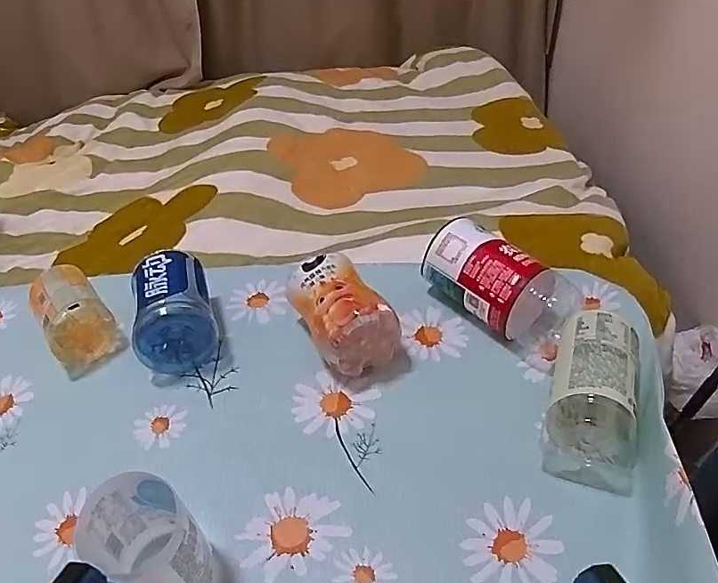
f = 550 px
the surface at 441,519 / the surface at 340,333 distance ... 13.9cm
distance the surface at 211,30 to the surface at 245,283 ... 123.6cm
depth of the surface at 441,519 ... 31.3cm
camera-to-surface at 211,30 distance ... 141.3cm
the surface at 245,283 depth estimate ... 48.8cm
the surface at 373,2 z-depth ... 145.5cm
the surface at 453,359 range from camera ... 41.3cm
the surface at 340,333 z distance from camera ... 36.8cm
